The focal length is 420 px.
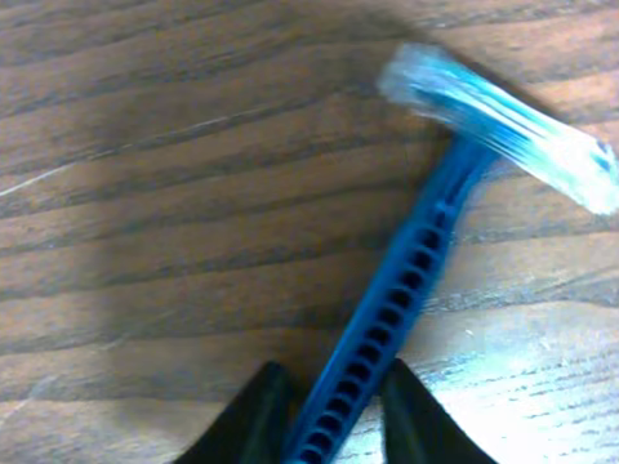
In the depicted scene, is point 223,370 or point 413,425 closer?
point 413,425

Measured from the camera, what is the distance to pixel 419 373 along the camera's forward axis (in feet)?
0.313

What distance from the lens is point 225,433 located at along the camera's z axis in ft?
0.204

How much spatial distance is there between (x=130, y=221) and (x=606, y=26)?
109 mm

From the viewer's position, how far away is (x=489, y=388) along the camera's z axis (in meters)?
0.095

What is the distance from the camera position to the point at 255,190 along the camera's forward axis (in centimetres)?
9.2

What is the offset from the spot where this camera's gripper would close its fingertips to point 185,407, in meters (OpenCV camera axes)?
(-0.032, 0.008, 0.004)

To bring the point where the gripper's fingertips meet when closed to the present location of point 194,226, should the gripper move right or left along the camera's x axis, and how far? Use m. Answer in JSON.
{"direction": "left", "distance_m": 0.028}

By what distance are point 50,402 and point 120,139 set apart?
65mm

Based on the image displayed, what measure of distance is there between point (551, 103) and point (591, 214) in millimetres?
26

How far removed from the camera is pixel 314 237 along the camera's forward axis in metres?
0.093

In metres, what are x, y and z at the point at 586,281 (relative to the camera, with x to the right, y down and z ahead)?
(0.062, 0.011, 0.091)

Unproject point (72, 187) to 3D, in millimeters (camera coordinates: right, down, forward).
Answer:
(-52, -10, 94)

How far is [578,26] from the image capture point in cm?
8.4

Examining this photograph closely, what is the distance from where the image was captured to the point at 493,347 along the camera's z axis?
0.094 metres

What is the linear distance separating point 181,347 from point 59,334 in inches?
1.12

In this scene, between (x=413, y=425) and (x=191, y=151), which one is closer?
(x=413, y=425)

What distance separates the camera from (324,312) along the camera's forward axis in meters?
0.095

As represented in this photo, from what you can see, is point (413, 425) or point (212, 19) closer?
point (413, 425)

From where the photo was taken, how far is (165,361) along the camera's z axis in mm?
98

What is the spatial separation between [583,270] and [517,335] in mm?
21

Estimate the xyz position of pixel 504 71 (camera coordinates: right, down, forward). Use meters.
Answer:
(0.041, -0.034, 0.086)

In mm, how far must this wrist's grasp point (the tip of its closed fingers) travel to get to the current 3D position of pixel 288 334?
13
